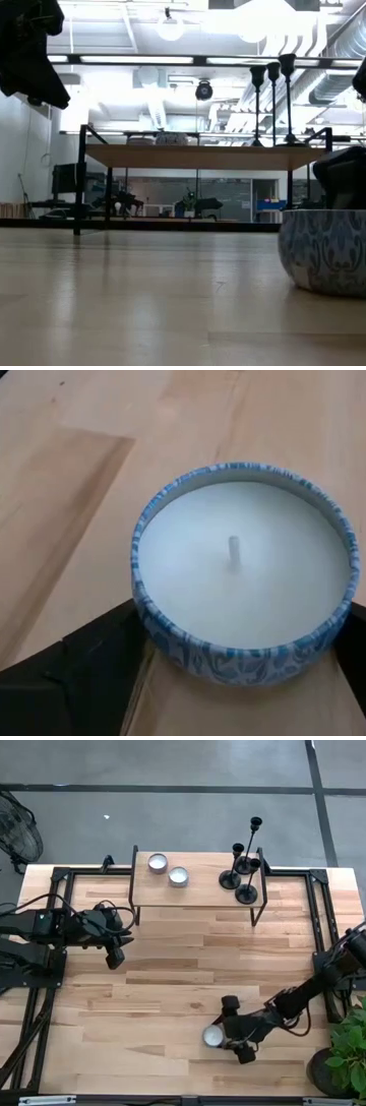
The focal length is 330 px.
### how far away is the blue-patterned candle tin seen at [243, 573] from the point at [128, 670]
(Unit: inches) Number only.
1.6

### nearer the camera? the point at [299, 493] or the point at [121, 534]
point at [299, 493]

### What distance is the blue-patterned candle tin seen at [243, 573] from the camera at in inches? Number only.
3.6

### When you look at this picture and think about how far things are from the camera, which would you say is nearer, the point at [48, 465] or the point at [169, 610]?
point at [169, 610]

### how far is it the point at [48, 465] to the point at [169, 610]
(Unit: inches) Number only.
4.0

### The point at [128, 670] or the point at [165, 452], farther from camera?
point at [165, 452]

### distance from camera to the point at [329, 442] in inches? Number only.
5.9

